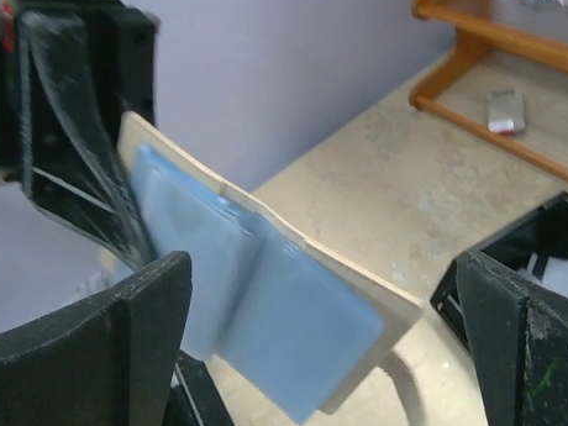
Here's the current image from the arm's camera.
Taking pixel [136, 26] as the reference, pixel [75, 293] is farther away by 0.552 m.
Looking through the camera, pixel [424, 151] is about 0.698 m away.
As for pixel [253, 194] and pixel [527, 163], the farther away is pixel [253, 194].
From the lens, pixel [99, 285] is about 0.777 m away.
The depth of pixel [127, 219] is 0.231 m.
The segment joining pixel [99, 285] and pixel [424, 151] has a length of 0.537 m.
